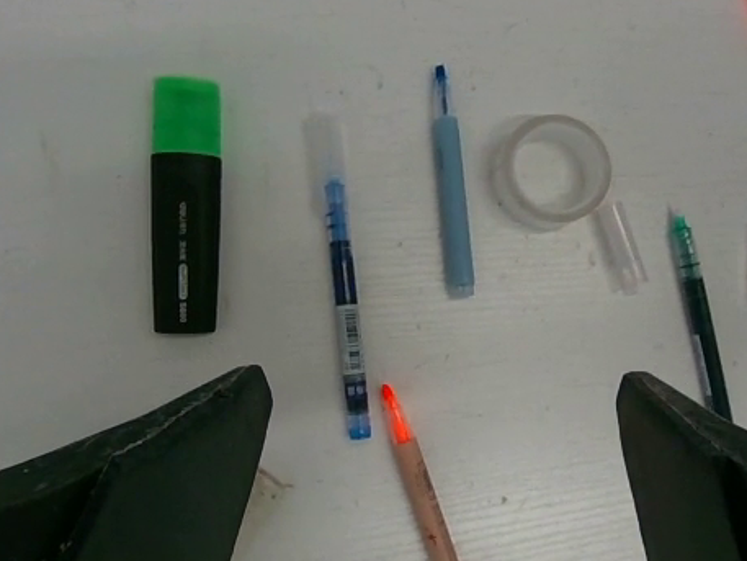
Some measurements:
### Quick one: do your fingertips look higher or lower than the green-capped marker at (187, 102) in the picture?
Lower.

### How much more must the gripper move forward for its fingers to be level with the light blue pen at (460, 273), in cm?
11.1

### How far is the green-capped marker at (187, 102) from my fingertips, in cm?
18.6

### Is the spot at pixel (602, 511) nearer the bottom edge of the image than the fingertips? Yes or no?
Yes.

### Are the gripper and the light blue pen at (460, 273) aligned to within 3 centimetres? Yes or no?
No.

